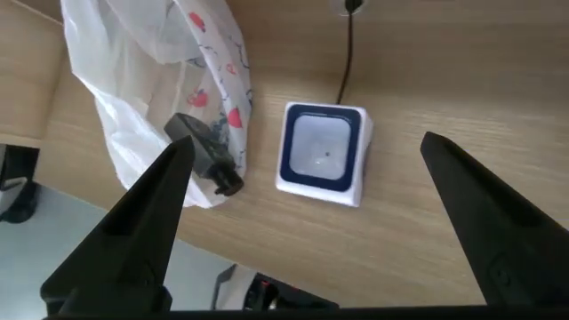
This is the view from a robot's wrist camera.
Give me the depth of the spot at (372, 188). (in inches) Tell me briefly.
The spot at (372, 188) lies at roughly 13.6 inches from the camera.

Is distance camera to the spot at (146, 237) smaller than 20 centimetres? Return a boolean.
True

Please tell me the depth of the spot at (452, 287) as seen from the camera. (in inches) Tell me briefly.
The range from the camera to the spot at (452, 287) is 11.9 inches.

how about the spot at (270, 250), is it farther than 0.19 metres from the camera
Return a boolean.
True

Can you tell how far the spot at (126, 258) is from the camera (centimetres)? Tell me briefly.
The camera sees the spot at (126, 258) at a depth of 6.9 centimetres.

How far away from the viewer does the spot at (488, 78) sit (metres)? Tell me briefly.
The range from the camera to the spot at (488, 78) is 0.314 metres.

